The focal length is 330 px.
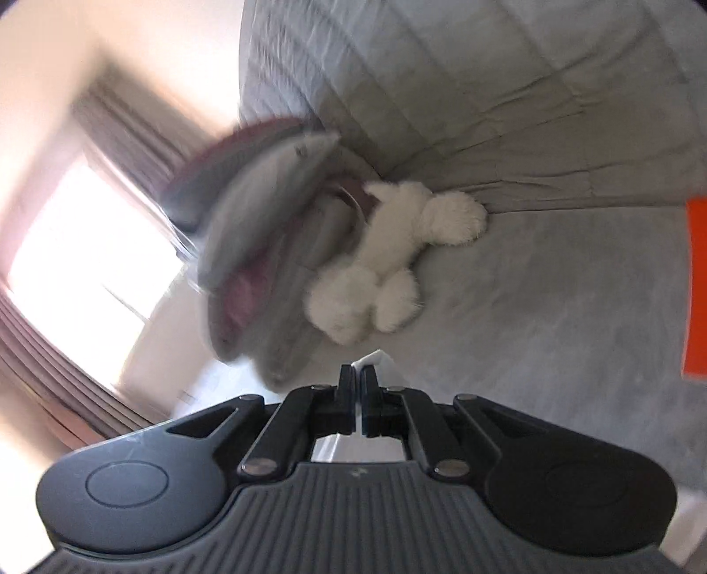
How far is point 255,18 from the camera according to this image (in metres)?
0.554

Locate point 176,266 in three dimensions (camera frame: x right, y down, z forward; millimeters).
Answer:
(-1403, -209, 2290)

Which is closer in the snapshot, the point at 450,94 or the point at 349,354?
the point at 450,94

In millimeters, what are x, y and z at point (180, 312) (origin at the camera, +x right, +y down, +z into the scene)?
(-1333, 149, 2248)

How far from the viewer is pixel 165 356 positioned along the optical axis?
2216mm

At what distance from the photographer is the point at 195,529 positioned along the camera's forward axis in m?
0.037

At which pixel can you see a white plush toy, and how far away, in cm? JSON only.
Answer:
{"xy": [393, 265], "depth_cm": 48.4}

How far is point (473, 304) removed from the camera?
0.366 m

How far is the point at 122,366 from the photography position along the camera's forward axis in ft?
6.808

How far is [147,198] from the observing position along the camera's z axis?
6.389 feet

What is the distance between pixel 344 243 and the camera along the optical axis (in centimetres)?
68.5

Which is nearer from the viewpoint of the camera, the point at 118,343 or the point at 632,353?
the point at 632,353

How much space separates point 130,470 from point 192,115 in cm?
228.4

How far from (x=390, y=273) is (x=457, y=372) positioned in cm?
20.3

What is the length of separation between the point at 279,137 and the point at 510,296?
59.2 centimetres

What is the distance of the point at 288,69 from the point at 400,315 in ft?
2.101

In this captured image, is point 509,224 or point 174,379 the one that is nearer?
point 509,224

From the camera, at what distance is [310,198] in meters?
0.680
